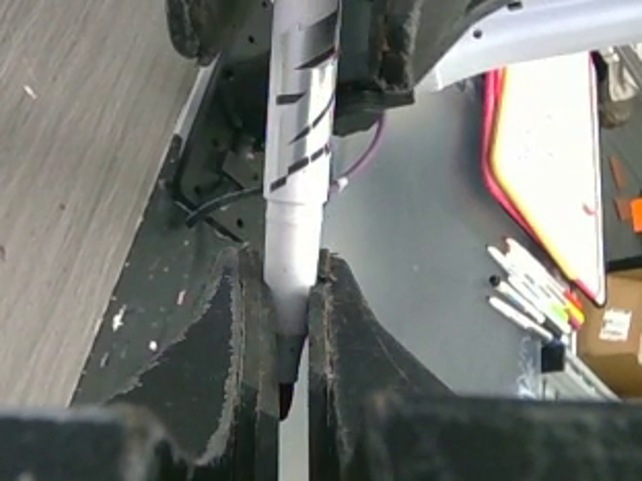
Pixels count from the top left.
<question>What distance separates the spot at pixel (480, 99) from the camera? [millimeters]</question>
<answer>896</answer>
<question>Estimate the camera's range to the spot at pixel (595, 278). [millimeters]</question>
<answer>996</answer>
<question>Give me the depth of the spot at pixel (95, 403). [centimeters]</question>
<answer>44.1</answer>
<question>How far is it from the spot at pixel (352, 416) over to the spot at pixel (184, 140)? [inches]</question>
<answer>18.6</answer>
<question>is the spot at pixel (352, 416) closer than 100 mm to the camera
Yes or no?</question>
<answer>Yes</answer>
